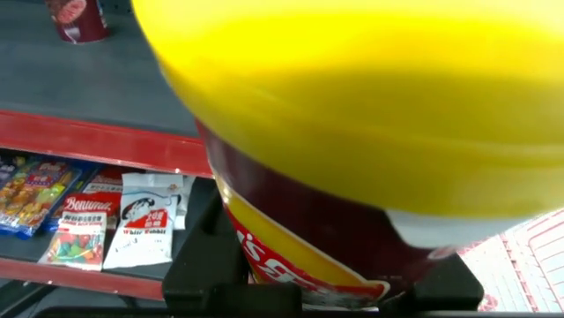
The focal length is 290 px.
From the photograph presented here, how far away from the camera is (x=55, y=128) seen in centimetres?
30.0

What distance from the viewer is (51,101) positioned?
31.7 centimetres

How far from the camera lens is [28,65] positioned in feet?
1.210

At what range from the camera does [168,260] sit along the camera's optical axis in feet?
2.013

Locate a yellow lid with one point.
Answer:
(370, 105)

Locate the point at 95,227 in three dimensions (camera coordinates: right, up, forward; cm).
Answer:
(-39.8, -14.9, 62.3)

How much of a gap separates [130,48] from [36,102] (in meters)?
0.158

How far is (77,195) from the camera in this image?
2.207 ft

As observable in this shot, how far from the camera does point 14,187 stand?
67.5 cm

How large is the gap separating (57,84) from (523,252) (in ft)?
2.862

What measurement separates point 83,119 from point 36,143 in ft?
0.194

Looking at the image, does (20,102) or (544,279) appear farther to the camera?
(544,279)

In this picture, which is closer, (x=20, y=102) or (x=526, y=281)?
(x=20, y=102)

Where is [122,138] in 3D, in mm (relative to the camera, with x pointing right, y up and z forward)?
(-162, 20, 298)

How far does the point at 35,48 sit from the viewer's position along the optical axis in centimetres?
40.7

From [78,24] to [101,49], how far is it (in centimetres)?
4.0

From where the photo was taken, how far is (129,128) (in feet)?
0.976

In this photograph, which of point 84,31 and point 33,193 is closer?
point 84,31
